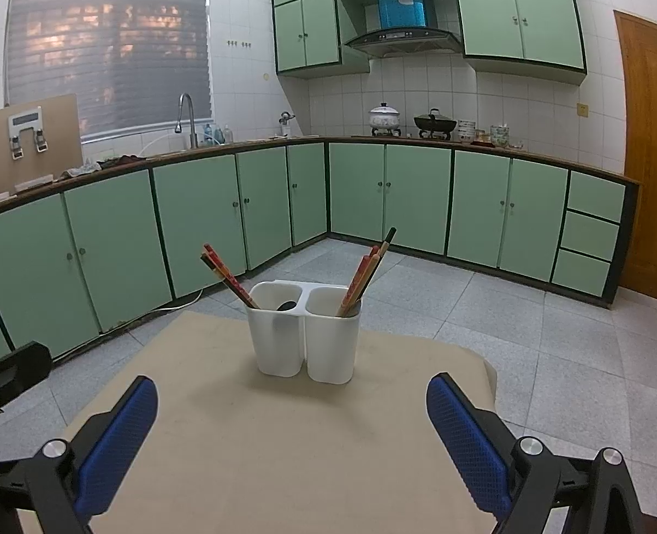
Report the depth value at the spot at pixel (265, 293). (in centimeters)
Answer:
Estimated at 46.0 centimeters.
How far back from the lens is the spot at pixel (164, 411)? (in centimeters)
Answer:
About 38.3 centimeters.
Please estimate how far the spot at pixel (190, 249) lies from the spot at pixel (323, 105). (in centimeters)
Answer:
My estimate is 197.4 centimeters.
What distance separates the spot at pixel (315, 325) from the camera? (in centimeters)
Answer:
That's 40.5 centimeters.
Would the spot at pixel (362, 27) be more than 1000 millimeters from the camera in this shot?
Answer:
Yes.
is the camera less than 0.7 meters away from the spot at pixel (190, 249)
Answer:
No.
